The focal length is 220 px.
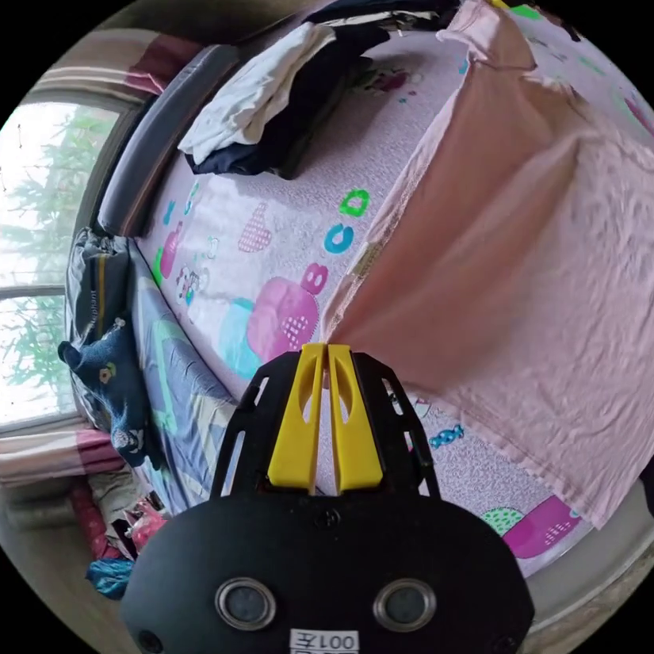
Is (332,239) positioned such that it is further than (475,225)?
Yes

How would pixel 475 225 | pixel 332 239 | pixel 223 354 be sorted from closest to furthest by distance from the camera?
pixel 475 225, pixel 332 239, pixel 223 354

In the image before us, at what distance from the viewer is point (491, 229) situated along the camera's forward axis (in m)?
0.185

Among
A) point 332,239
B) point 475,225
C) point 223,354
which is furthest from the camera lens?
point 223,354

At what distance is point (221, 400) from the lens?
1.121 ft

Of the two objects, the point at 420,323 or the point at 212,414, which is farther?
the point at 212,414

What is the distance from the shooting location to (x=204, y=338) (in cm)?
41.0

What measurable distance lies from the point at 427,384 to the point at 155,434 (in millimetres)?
736

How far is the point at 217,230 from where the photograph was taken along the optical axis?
0.394 m

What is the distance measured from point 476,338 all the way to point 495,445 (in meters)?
0.124

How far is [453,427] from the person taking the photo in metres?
0.202

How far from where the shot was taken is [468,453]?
19.0cm

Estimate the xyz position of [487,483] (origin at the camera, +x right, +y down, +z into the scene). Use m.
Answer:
(0.187, 0.179, 0.173)

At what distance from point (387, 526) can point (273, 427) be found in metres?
0.049

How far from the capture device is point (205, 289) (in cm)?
40.8

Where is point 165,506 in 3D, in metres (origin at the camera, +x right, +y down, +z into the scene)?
(-0.766, 0.795, 0.636)

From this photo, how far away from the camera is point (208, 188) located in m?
0.424

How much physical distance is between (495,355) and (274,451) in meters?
0.229

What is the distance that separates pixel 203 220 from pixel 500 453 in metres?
0.652

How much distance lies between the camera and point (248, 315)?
34.7 cm

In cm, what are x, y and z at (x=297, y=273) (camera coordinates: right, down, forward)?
(-4.1, -7.5, 30.0)

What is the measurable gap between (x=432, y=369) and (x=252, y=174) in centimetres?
35.6

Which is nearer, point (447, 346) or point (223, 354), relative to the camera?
point (447, 346)
